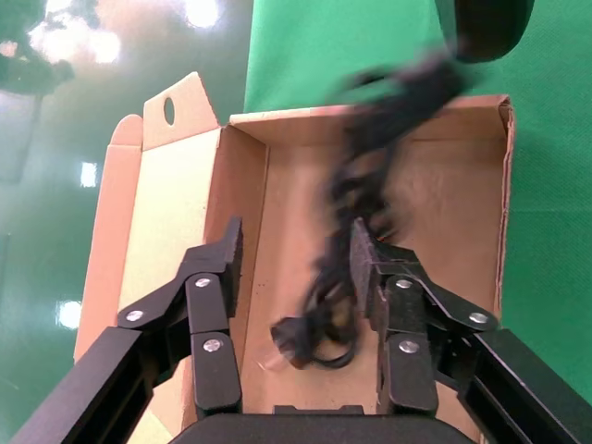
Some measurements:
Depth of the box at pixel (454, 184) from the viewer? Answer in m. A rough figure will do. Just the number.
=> 0.25
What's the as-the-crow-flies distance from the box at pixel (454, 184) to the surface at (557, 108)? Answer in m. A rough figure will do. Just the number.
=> 0.07
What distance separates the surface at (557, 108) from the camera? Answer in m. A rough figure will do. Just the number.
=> 0.23
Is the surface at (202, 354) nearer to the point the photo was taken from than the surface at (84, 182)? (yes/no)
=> Yes
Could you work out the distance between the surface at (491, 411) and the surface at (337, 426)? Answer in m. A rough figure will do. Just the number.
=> 0.05
